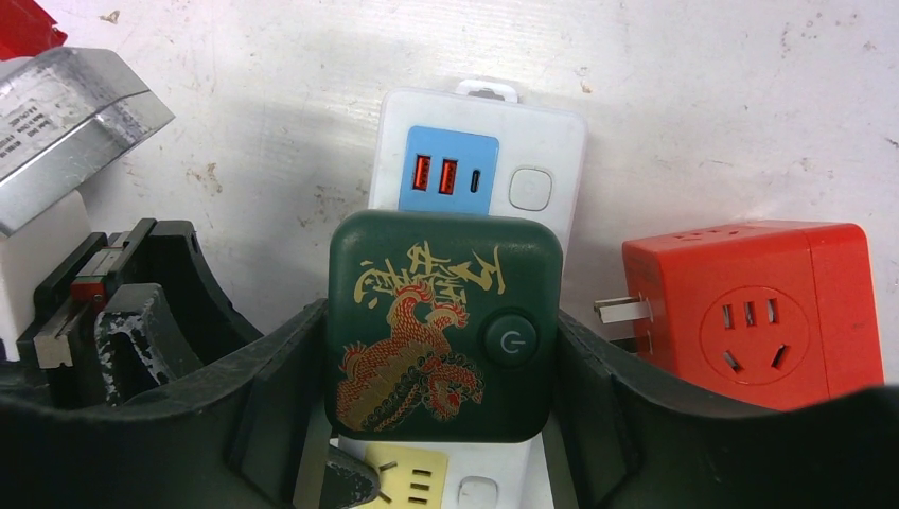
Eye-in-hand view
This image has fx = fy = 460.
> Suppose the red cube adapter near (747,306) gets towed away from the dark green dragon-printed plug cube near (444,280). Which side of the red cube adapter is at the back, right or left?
Left.
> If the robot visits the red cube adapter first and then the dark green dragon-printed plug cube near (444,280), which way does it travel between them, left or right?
Left.
